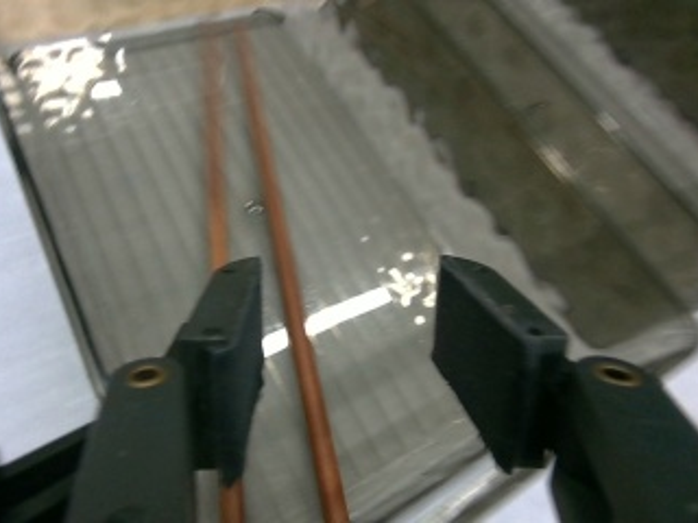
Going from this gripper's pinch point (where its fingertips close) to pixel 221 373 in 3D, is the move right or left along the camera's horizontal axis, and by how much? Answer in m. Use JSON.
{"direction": "left", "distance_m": 0.021}

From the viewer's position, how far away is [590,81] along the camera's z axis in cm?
32.5

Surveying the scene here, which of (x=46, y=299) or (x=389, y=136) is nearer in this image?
(x=46, y=299)

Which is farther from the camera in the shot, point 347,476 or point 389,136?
point 389,136

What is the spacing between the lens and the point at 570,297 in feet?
0.766

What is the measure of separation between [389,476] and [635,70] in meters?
0.291

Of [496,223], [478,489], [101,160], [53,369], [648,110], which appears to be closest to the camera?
[53,369]

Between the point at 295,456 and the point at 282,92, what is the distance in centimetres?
18.1

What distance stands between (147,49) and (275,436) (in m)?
0.208

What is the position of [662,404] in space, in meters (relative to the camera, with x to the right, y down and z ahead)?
(0.041, 0.019, 0.065)

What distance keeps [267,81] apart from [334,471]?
0.195 metres

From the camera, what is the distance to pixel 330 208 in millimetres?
223

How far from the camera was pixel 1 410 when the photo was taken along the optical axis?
0.485 feet

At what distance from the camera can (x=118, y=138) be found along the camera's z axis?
0.693ft

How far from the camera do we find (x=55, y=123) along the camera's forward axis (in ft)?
0.675

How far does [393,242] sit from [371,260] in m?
0.015

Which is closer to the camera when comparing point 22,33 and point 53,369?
point 53,369

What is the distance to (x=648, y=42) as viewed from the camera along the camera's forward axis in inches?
11.74

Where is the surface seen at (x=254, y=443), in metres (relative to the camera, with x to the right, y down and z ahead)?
(-0.034, 0.066, 0.167)

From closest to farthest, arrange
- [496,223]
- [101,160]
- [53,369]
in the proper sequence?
1. [53,369]
2. [101,160]
3. [496,223]

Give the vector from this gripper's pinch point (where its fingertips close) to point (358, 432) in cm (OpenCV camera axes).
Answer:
(0.2, 5.8, 6.5)

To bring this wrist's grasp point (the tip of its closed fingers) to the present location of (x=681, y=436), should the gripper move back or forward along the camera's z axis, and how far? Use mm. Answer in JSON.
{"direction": "back", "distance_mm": 54}

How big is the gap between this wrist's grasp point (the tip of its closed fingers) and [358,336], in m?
0.087

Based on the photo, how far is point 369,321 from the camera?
0.201 m

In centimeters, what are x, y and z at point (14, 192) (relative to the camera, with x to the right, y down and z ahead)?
(-13.9, -2.8, 18.3)

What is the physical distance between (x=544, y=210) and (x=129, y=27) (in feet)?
0.791

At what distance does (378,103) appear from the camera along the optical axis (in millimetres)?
263
